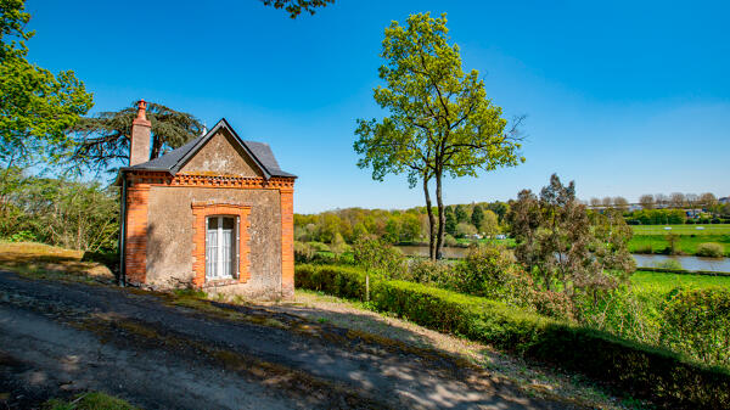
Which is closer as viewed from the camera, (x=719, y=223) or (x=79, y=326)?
(x=79, y=326)

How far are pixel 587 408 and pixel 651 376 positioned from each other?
1.67 meters

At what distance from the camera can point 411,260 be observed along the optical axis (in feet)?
47.8

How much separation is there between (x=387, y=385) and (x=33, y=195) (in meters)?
21.5

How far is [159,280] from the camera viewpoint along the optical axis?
9.56m

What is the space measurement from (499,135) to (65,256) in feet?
66.6

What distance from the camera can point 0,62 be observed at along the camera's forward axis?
51.0ft

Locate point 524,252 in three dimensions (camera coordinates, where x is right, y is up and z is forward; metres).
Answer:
(7.63, -2.26, 15.12)

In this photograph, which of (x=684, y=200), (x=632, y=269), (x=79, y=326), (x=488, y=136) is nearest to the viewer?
(x=79, y=326)

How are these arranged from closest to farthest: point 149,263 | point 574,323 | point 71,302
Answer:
point 71,302
point 574,323
point 149,263

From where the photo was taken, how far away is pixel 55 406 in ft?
9.50

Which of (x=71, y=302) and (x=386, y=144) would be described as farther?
(x=386, y=144)

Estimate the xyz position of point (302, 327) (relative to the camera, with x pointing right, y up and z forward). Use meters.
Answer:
(-1.37, -2.68, 6.92)

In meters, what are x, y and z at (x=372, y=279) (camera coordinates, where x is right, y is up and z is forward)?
(0.31, -2.88, 12.32)

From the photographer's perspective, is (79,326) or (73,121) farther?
(73,121)

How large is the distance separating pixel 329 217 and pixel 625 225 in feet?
142

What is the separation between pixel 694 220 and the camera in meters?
58.3

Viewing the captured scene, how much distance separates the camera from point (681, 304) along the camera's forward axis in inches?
256

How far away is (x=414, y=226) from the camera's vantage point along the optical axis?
58.2 metres

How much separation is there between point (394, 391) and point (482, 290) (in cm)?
700

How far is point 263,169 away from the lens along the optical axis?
10914mm

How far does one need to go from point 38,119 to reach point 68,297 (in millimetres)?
16338

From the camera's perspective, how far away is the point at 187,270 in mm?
9844
